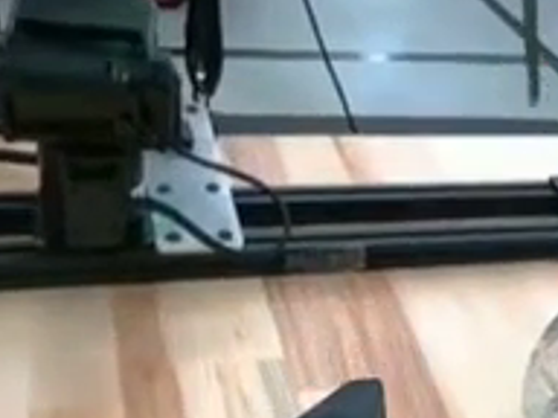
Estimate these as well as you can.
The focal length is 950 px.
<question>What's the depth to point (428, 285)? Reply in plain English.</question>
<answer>The camera is 0.60 m from point (428, 285).</answer>
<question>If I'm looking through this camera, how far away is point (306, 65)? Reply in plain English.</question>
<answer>I'd say 3.08 m.</answer>
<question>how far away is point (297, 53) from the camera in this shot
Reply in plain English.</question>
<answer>Around 3.13 m.</answer>
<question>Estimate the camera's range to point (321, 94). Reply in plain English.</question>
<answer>Its depth is about 2.89 m.</answer>
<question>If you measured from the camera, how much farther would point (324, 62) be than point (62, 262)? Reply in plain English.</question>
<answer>The gap is 2.51 m.</answer>
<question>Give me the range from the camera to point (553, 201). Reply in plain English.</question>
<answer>About 0.67 m.</answer>
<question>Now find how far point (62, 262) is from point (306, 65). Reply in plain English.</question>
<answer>Approximately 2.56 m.</answer>
